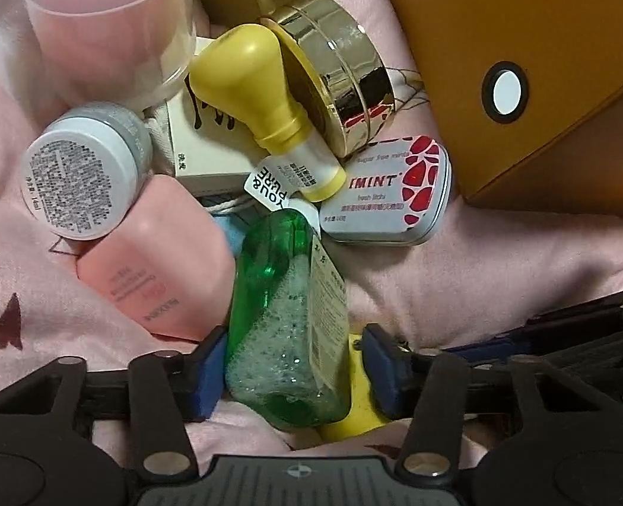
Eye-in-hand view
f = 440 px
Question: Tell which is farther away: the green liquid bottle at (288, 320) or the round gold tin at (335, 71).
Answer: the round gold tin

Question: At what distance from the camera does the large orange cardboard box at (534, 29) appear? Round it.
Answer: 6 in

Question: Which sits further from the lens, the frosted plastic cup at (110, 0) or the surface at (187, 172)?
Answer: the surface at (187, 172)

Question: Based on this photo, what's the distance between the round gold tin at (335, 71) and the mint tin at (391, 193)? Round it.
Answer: 2 in

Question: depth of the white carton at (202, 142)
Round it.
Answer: 7 in

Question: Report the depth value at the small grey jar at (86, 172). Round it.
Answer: 5 in

